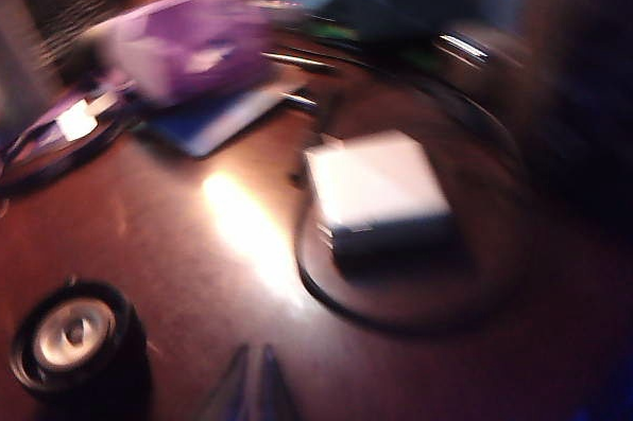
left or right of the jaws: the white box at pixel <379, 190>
right
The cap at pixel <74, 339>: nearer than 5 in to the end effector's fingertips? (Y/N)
N
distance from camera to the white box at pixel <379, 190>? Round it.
13 in
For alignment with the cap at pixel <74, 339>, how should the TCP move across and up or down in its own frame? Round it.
left: 4 in; down: 5 in
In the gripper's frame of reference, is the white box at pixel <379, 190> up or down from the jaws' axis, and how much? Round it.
down: 4 in
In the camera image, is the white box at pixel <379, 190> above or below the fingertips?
above
